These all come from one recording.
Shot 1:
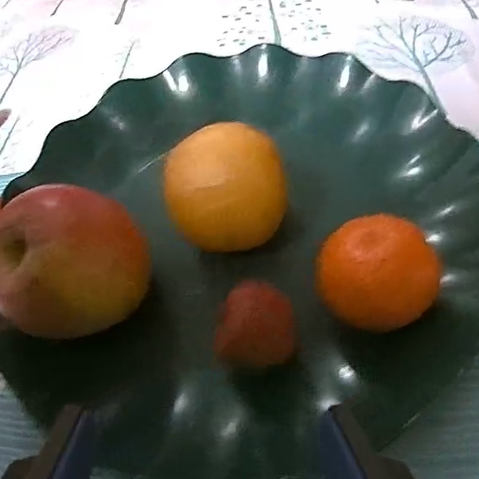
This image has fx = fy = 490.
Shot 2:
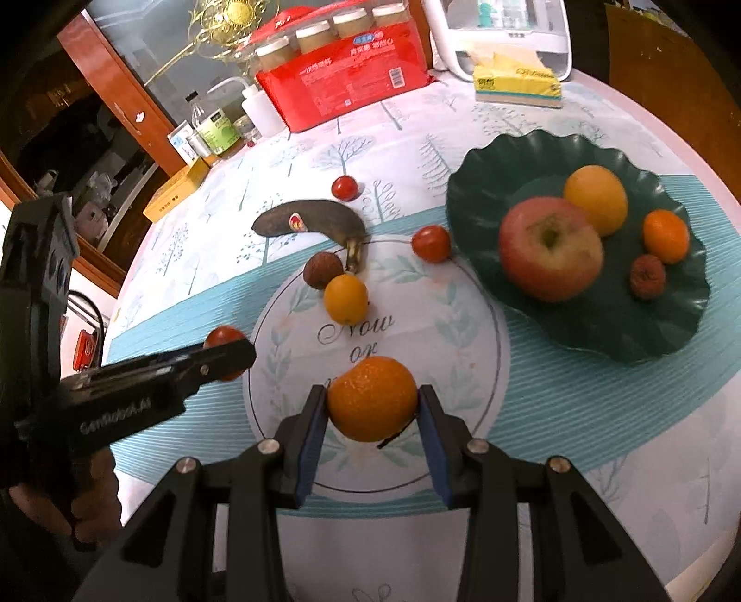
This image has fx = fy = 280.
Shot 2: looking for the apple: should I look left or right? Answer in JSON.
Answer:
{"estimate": "right"}
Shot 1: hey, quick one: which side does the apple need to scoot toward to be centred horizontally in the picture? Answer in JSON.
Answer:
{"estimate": "right"}
